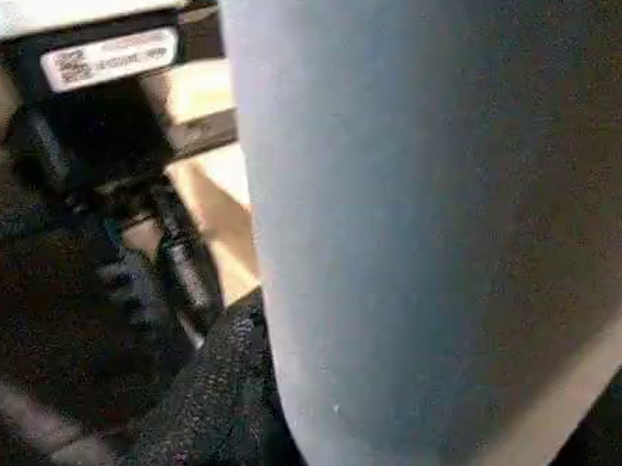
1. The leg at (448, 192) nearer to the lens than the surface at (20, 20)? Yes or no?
yes
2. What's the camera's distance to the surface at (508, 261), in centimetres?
4.6 cm
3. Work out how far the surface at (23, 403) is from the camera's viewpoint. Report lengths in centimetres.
20.5 cm
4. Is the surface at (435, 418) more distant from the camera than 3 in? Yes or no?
no
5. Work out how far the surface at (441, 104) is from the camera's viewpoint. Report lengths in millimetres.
39 mm
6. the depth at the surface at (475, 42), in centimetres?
3.6 cm
